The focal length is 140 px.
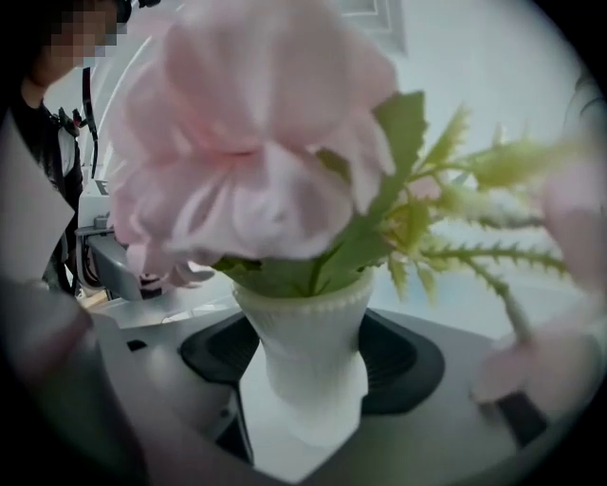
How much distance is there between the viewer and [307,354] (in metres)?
0.063

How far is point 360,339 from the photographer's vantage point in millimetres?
74

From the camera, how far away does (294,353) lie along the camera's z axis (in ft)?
0.211

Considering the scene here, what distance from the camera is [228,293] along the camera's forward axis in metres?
0.479

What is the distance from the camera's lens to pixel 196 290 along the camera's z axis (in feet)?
1.572

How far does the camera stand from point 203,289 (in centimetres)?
47.8

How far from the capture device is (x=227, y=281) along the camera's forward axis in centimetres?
46.9
